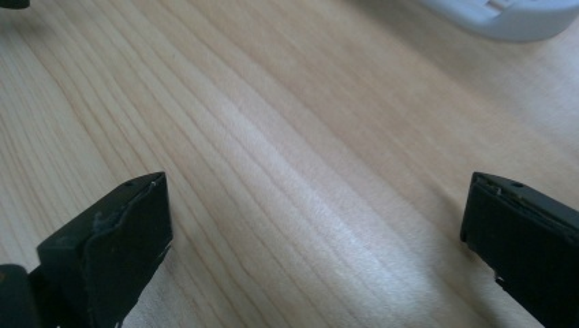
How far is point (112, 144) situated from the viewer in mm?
122

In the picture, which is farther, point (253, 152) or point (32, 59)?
point (32, 59)

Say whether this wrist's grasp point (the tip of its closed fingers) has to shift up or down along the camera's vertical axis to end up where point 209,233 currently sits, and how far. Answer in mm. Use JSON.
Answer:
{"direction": "down", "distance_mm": 18}

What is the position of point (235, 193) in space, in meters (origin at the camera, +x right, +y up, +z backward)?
(-0.020, -0.011, -0.109)

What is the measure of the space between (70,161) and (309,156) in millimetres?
97

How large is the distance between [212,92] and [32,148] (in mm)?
79

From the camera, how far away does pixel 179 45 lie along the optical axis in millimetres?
142

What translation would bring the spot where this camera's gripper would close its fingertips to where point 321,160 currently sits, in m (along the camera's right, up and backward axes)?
(0.004, 0.008, 0.000)

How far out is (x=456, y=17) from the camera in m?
0.135

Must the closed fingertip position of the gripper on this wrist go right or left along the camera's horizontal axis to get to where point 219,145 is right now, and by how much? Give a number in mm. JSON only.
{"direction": "left", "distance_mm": 37}

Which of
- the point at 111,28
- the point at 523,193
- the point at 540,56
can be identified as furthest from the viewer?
the point at 111,28

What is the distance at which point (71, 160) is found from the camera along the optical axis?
12.0 cm

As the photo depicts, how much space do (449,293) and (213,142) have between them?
98 millimetres

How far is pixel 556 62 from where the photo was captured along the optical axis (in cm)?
12.5

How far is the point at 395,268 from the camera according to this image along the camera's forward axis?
0.313 ft

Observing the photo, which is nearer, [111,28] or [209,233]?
[209,233]

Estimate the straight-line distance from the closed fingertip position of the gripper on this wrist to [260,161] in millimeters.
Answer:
21

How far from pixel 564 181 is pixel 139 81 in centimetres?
17.3

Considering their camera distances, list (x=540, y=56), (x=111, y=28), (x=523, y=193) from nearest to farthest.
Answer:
1. (x=523, y=193)
2. (x=540, y=56)
3. (x=111, y=28)

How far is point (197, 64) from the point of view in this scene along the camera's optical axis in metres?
0.136

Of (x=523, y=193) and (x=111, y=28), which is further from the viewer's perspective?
(x=111, y=28)

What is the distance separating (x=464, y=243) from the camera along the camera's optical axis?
9.7 centimetres

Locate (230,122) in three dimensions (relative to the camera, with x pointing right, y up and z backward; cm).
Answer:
(-2.4, 1.7, -12.2)

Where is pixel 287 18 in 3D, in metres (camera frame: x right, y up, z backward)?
(-0.001, 0.071, -0.145)

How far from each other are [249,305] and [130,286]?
1.55 inches

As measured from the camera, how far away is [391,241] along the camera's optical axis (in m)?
0.099
